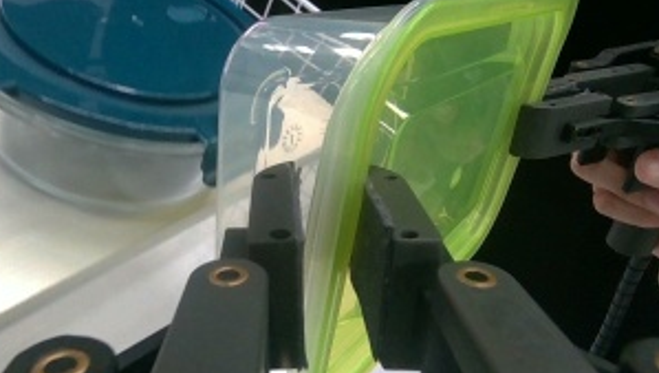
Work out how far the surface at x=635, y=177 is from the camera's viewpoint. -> 23.0 centimetres
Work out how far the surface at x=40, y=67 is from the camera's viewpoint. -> 17.2 centimetres
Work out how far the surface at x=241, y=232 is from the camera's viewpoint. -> 9.3 centimetres
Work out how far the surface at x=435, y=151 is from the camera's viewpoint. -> 19.9 centimetres
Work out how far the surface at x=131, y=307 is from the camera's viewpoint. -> 38.7 centimetres
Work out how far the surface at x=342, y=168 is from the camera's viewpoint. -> 10.0 centimetres
